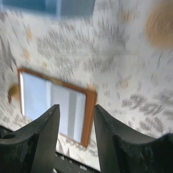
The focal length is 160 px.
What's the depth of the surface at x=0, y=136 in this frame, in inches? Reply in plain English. The surface at x=0, y=136 lies at roughly 16.5 in from the camera.
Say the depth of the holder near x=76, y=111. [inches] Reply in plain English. The holder near x=76, y=111 is at a depth of 9.4 in.
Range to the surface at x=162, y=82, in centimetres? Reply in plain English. Relative to the camera, the surface at x=162, y=82 sits at a depth of 17.6 cm.
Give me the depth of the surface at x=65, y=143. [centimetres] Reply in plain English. The camera is separated from the surface at x=65, y=143 by 29.4 cm.
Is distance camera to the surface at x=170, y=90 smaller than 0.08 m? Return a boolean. false
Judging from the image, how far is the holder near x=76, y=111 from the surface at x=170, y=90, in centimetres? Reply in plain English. The direct distance between the holder near x=76, y=111 and the surface at x=170, y=90 works out to 13.0 cm.
